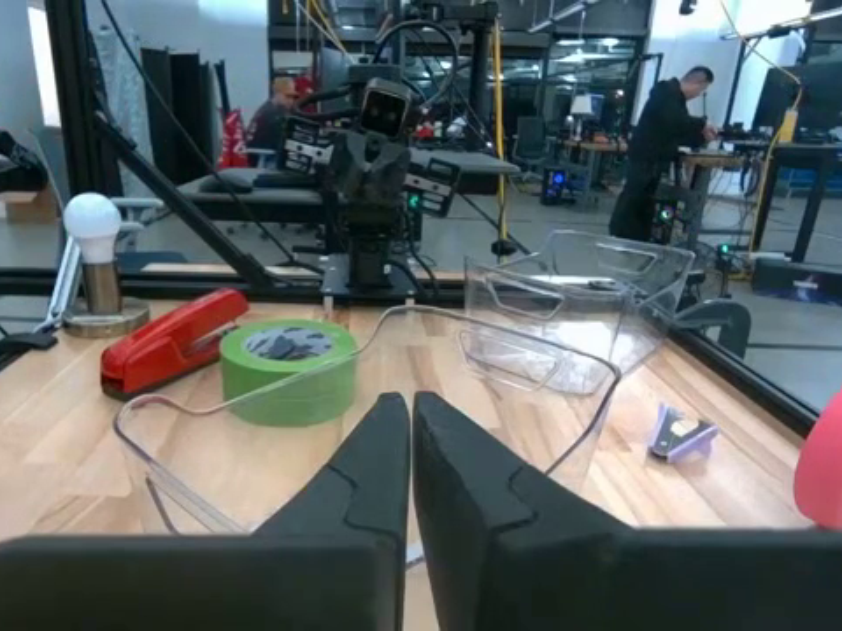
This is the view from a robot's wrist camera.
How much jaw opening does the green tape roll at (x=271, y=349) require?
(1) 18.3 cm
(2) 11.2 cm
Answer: 2
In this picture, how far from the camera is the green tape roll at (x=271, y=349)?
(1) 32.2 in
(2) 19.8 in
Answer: 2
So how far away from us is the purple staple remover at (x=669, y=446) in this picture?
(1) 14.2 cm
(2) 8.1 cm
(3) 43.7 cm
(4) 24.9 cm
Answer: 3
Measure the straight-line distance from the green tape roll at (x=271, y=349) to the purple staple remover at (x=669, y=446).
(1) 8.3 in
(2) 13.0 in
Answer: 2
